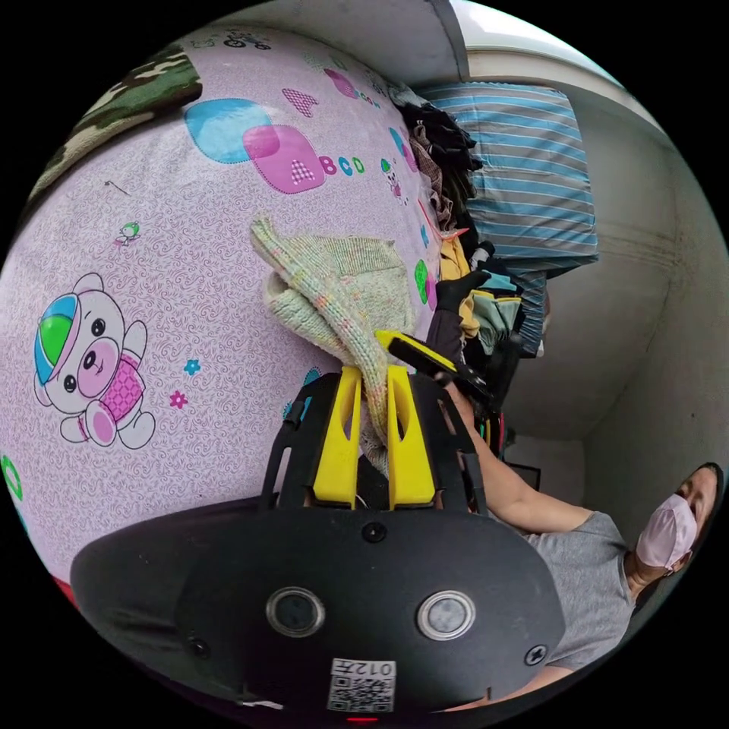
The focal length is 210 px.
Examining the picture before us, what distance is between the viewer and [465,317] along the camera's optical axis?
76.1 centimetres

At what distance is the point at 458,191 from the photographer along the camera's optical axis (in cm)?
71.6

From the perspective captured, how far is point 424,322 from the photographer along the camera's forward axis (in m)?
0.651

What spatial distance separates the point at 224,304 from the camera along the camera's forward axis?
6.95 inches

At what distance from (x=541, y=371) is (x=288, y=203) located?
310.3 cm

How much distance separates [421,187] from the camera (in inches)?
25.78

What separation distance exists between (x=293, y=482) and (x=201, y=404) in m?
0.163

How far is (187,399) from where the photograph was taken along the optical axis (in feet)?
0.497

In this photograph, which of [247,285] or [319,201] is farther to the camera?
[319,201]

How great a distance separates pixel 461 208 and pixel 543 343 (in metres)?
1.534

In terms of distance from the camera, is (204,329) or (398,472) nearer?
(398,472)

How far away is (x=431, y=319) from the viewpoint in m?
0.710

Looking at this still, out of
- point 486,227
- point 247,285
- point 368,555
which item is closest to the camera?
point 368,555

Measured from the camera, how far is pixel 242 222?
17.6 centimetres

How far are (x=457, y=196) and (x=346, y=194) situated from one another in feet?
2.534

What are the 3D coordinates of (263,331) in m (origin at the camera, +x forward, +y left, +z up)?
(0.218, 0.115, 0.043)

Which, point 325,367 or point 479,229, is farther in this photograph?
point 479,229

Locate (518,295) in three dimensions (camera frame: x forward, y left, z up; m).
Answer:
(0.927, -0.795, 0.398)

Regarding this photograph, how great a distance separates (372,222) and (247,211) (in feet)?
0.932

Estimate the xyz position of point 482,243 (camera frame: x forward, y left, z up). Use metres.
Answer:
(1.056, -0.695, 0.769)

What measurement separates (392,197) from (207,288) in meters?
0.525

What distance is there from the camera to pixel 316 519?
4.9 cm

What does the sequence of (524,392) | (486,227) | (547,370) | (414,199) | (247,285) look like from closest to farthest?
1. (247,285)
2. (414,199)
3. (486,227)
4. (547,370)
5. (524,392)
